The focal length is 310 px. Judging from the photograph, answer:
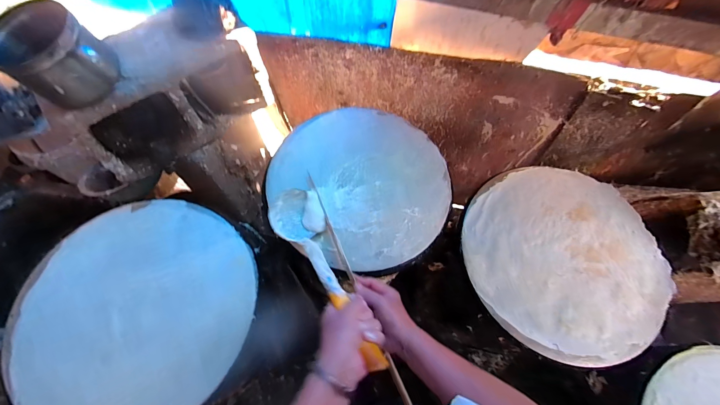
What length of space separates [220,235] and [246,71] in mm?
357

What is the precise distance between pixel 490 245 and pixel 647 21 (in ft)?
1.534

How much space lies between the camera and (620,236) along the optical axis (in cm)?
60.4

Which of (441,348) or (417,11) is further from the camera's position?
(417,11)

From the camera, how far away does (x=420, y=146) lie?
0.681m

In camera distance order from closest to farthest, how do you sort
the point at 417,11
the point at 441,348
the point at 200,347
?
the point at 441,348 → the point at 200,347 → the point at 417,11

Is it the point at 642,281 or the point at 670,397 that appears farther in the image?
the point at 642,281

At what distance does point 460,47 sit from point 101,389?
929 mm

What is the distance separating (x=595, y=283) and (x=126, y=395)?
78.9cm

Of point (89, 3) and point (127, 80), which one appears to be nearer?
point (127, 80)

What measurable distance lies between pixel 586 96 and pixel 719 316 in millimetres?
655

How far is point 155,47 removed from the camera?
0.573m

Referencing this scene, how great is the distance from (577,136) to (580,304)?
490 mm

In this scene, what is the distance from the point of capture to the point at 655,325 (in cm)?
55.0

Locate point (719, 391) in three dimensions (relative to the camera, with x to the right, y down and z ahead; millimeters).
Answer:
(585, 308, 502)

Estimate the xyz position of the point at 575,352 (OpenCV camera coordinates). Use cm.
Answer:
(36.2, 25.2, 51.9)

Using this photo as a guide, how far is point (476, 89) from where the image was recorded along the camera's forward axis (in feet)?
2.602

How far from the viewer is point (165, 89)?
1.880 feet

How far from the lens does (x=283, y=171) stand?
625mm

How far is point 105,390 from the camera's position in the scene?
0.453 m

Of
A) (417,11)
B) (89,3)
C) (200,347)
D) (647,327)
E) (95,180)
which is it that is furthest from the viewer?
(89,3)

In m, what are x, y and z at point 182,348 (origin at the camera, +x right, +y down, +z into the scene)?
(-0.276, 0.228, 0.481)

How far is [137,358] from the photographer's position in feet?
1.551
